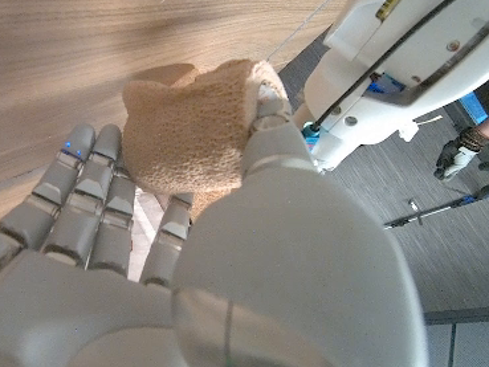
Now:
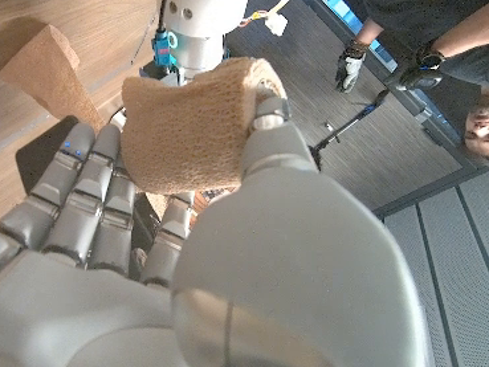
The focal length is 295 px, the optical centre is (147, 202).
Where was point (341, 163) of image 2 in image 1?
[417, 248]
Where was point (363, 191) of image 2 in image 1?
[437, 286]
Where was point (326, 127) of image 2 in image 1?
[410, 205]
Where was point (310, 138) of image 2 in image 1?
[386, 209]
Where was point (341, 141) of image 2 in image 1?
[424, 224]
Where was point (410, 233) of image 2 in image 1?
[487, 350]
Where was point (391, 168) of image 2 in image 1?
[479, 272]
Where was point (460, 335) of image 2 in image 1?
out of view
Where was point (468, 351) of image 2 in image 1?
out of view
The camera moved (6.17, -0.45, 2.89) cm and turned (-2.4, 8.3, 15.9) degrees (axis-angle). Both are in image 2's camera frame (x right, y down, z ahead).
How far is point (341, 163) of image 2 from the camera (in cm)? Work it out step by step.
Match in image 1: (417, 248)
Lens distortion: small
Corrected for the turn = (417, 248) rotated by (2.4, -8.3, -15.9) degrees = (348, 169)
Shift in x = 348 - 341 = 7 px, too small to triangulate
Depth by eye ≈ 187.4 cm
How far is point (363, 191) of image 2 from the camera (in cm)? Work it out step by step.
Match in image 1: (437, 286)
Lens distortion: small, but non-square pixels can throw off triangulation
Depth by eye ≈ 190.8 cm
